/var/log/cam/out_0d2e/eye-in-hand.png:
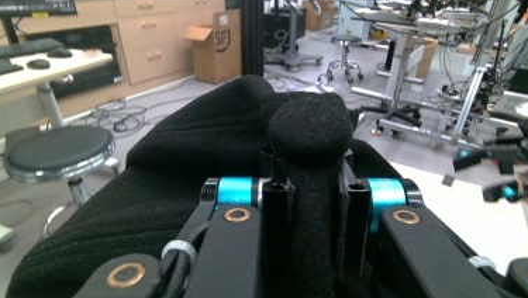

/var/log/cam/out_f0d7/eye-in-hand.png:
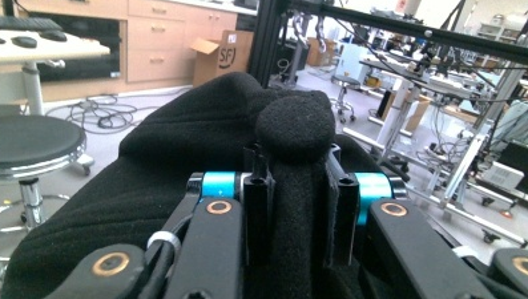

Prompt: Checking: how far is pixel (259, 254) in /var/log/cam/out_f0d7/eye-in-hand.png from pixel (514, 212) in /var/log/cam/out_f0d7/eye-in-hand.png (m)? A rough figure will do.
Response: 2.7

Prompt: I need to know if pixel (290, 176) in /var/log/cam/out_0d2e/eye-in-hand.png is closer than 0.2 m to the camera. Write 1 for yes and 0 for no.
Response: 1

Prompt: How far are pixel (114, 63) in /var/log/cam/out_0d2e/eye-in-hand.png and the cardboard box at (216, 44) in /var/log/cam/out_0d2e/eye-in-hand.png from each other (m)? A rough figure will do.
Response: 0.9

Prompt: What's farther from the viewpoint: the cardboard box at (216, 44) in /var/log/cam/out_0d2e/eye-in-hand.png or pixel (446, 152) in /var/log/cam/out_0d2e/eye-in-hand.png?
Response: cardboard box at (216, 44) in /var/log/cam/out_0d2e/eye-in-hand.png

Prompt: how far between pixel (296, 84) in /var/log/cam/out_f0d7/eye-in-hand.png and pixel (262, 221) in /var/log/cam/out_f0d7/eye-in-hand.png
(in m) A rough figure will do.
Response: 3.9

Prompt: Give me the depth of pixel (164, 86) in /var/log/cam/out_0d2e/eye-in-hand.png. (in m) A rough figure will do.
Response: 2.9

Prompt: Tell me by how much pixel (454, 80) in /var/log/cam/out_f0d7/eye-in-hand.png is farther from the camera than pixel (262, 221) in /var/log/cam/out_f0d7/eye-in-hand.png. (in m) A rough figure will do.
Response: 1.4

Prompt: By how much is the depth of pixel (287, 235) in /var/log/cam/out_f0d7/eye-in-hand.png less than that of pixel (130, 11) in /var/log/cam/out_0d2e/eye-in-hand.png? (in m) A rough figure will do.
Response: 2.4

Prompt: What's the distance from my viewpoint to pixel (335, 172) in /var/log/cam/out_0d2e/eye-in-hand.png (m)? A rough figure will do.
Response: 0.1

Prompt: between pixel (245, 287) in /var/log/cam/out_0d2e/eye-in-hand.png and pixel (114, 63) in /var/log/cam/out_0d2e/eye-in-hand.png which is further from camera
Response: pixel (114, 63) in /var/log/cam/out_0d2e/eye-in-hand.png

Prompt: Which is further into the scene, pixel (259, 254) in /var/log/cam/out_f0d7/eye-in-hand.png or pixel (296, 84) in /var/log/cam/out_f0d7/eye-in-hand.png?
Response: pixel (296, 84) in /var/log/cam/out_f0d7/eye-in-hand.png

